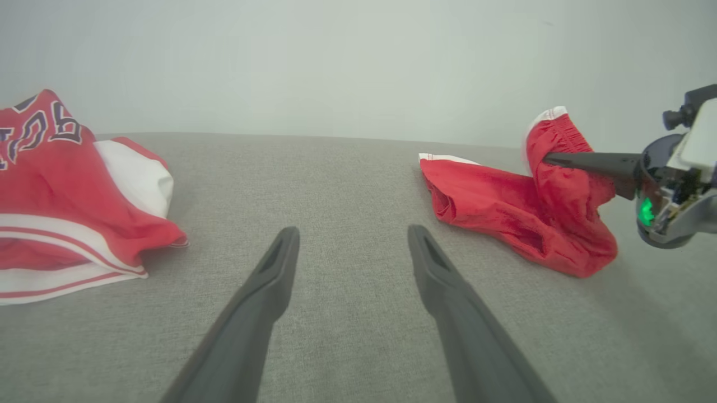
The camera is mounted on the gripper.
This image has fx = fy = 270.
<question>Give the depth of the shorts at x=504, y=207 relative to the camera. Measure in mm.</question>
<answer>From where the picture was taken, the shorts at x=504, y=207 is about 262 mm away.</answer>
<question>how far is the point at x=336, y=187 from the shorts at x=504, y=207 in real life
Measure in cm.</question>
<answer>In the real scene, the shorts at x=504, y=207 and the point at x=336, y=187 are separated by 17.4 cm, point to point.</answer>
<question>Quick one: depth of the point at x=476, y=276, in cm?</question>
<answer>The distance between the lens and the point at x=476, y=276 is 24.2 cm.</answer>
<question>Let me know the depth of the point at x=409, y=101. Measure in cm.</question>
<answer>The point at x=409, y=101 lies at roughly 64.0 cm from the camera.</answer>
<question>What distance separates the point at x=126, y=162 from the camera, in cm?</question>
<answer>The point at x=126, y=162 appears at a camera distance of 22.4 cm.</answer>
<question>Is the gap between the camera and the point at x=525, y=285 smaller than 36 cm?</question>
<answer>Yes</answer>
